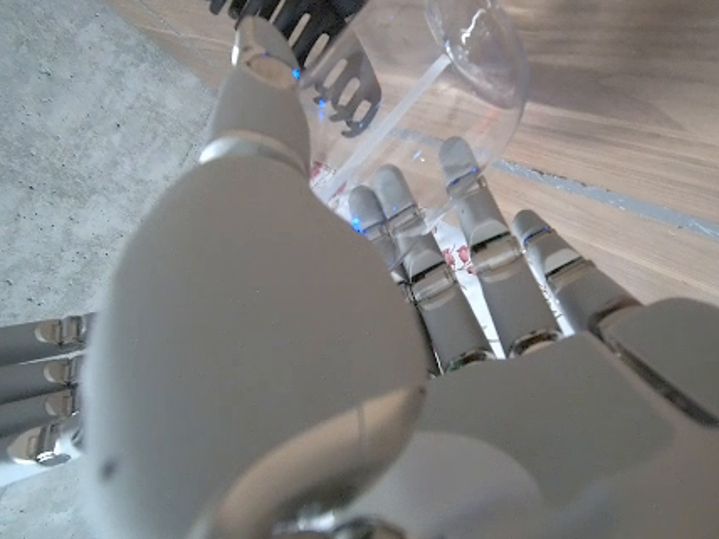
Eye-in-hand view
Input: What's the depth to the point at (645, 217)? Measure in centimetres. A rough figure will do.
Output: ~22 cm.
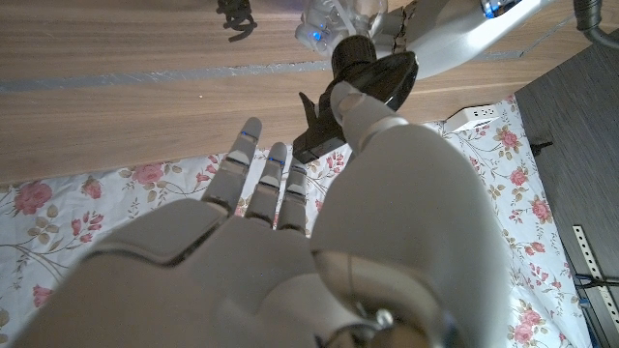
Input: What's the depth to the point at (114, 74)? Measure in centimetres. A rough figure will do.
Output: ~27 cm.
